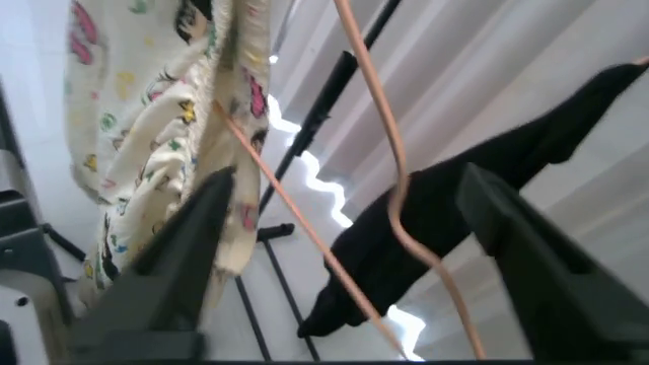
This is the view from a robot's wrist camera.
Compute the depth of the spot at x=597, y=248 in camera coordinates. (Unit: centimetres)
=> Somewhere near 86.7cm.
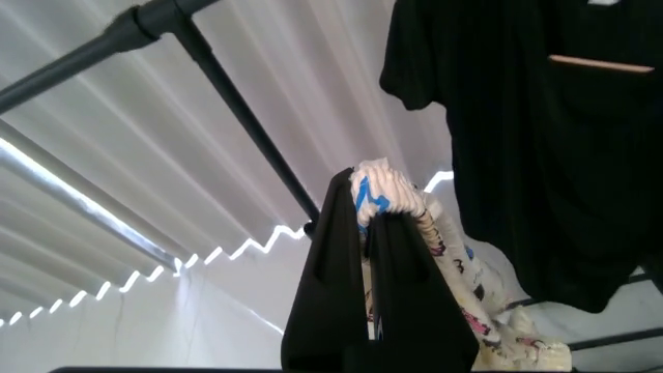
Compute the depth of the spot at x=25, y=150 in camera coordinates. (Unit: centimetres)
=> Somewhere near 112.6cm.
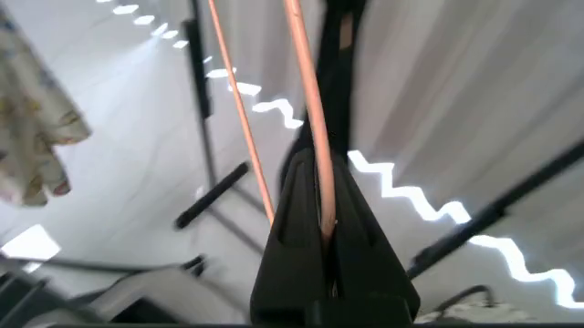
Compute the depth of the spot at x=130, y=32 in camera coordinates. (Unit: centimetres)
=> Somewhere near 178.8cm.
